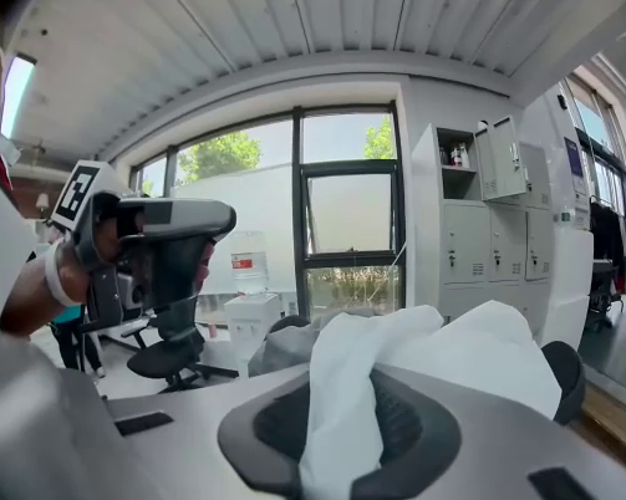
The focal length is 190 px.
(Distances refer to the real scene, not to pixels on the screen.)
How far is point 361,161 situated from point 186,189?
202.0 centimetres

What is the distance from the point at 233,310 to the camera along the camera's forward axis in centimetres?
125.7

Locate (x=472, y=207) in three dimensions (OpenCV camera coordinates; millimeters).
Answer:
(855, -260, 811)

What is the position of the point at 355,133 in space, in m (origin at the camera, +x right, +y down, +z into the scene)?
(0.386, -1.168, 1.716)

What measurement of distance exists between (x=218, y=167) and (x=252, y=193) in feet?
1.93

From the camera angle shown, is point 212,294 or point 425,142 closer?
point 425,142

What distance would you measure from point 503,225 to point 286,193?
5.734ft

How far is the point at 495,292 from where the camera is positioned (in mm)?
784

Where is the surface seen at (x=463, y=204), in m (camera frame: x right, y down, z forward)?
(0.799, -0.268, 0.823)

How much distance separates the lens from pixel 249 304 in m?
1.24

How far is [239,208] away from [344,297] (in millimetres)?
1414

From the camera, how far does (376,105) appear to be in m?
1.62

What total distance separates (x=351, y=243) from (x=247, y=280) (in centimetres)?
101.3

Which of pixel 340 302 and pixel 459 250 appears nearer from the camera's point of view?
pixel 459 250

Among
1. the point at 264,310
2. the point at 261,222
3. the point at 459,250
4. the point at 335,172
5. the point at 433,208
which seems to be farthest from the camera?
the point at 261,222

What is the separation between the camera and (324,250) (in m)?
1.86

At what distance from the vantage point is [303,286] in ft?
5.85

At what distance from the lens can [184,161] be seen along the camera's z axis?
2.13 meters

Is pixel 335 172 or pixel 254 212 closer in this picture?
pixel 335 172

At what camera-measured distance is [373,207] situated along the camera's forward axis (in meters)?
1.74

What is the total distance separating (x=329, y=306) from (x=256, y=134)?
1982 millimetres

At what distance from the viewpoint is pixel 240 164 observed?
1952mm

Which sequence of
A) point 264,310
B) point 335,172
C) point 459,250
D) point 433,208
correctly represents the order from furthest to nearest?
point 335,172 > point 264,310 > point 433,208 > point 459,250
